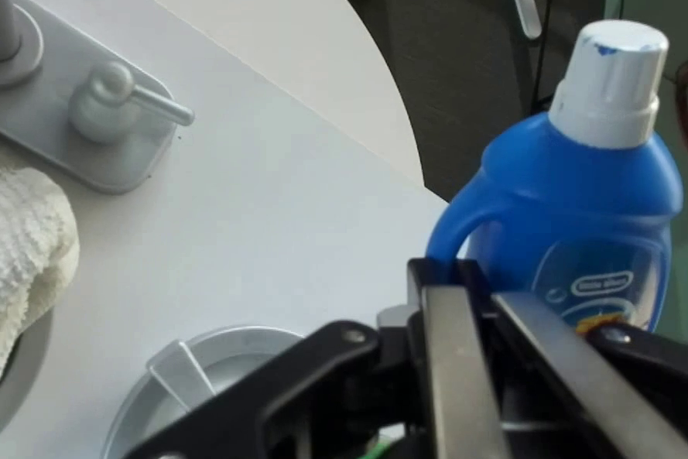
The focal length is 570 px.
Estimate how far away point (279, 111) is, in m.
0.306
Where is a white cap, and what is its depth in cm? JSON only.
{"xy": [604, 108], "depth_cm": 12.6}
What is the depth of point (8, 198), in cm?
22.9
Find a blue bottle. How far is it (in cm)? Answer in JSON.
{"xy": [566, 207], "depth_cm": 13.4}
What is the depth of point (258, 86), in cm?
30.2
